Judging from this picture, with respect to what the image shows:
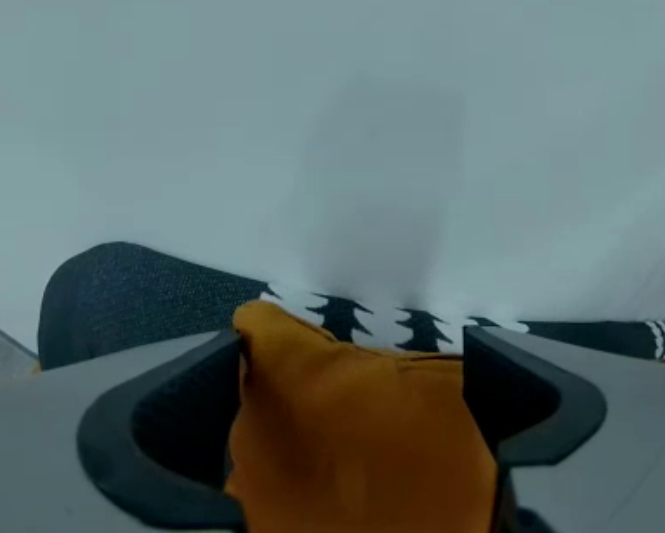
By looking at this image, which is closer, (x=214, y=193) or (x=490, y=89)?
(x=490, y=89)

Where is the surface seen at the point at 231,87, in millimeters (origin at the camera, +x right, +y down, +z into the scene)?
(-61, -99, 125)

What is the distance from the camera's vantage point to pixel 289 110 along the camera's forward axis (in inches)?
5.25

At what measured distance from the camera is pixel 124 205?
0.181 meters

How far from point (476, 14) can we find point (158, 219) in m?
0.259

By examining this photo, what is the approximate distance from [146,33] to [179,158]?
0.270 feet

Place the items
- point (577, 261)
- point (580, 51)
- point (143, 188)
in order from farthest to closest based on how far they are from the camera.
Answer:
point (577, 261)
point (143, 188)
point (580, 51)

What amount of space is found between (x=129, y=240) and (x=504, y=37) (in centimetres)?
31.4

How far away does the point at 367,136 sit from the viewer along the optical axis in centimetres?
14.2

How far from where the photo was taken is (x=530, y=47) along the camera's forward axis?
9.6 cm

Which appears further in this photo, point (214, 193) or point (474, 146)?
point (214, 193)

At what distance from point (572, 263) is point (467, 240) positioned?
140 mm

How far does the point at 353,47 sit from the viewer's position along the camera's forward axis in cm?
10.8

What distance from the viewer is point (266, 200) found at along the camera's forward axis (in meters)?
0.174

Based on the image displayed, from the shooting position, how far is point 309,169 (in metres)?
0.158

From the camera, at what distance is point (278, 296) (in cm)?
19.7

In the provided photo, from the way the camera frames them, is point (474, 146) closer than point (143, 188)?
Yes

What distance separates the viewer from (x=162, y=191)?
172mm

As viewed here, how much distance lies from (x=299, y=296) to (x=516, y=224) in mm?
181

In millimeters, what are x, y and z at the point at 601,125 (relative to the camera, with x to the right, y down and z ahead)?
(205, -95, 120)

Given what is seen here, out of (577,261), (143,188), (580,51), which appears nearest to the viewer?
(580,51)

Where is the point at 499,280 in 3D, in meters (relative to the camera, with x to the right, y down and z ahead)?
(0.155, 0.019, 0.223)

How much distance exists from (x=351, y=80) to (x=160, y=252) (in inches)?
7.26
